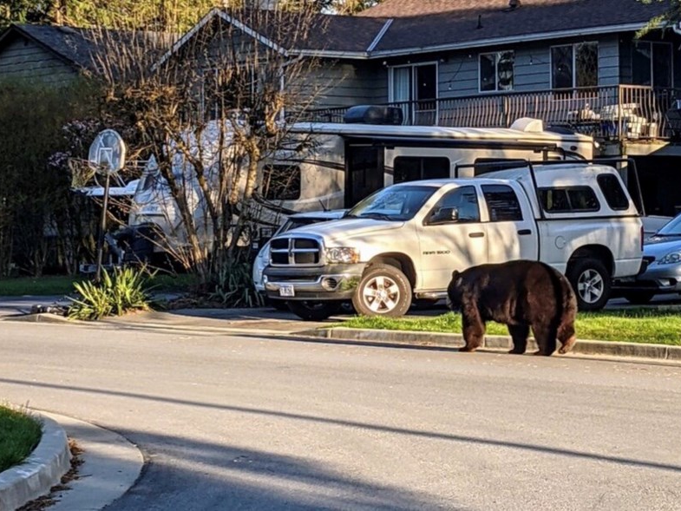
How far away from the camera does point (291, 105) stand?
21653 millimetres

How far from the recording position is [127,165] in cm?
2304

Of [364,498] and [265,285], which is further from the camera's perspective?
[265,285]

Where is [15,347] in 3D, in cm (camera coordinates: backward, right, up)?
(-1571, -403, -114)

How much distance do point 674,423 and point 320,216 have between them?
11452mm

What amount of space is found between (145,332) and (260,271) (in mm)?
2186

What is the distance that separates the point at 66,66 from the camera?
39.0m

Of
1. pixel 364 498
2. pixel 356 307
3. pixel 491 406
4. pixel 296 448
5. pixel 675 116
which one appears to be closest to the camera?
pixel 364 498

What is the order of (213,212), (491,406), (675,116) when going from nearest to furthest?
1. (491,406)
2. (213,212)
3. (675,116)

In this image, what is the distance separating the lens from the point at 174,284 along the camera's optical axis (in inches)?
937

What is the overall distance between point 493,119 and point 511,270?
18557mm

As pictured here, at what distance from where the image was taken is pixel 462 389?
1171 cm

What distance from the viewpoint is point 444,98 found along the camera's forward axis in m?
33.0

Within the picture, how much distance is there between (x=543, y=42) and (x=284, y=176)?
11.7 m

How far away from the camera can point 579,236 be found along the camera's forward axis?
730 inches

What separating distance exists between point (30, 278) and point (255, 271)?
997 centimetres

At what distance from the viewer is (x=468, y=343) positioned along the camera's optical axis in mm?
14303

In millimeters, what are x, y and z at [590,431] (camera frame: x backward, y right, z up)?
(-9547, 1890, -1332)

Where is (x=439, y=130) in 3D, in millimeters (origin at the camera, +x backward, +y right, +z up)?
(-25118, 1966, 2483)

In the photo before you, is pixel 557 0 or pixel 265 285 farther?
pixel 557 0

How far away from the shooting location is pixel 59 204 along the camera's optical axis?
28708mm

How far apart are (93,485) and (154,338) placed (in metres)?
8.63

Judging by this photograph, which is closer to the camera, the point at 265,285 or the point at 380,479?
the point at 380,479
